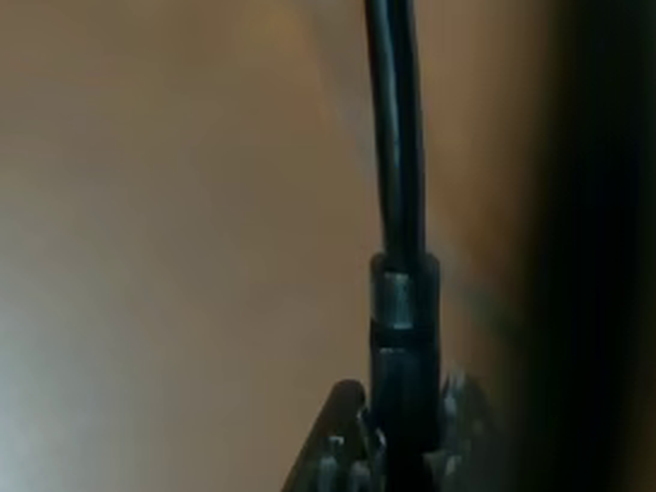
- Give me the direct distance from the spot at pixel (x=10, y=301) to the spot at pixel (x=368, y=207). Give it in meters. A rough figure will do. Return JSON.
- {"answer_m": 0.14}
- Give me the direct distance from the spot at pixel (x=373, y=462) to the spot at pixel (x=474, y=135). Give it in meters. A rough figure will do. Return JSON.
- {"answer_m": 0.27}
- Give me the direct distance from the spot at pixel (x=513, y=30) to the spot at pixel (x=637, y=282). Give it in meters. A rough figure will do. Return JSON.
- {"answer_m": 0.12}
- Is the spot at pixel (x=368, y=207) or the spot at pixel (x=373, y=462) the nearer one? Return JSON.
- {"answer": "spot at pixel (x=373, y=462)"}
